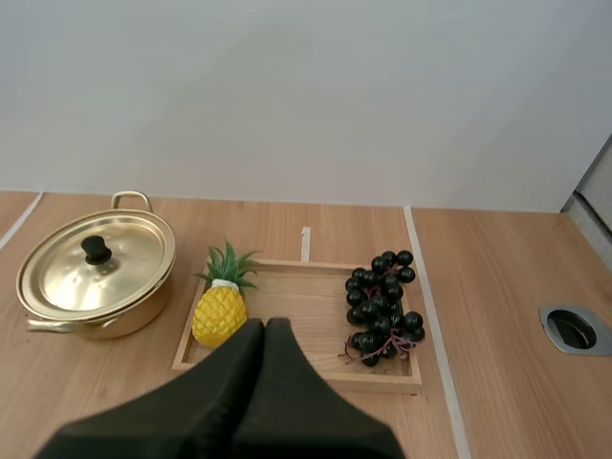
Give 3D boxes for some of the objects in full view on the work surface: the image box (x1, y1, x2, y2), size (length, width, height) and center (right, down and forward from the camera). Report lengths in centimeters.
- gold pot: [17, 191, 176, 339], [16.6, 16.1, 10.1], [-23.7, 5.2, 44.5] cm

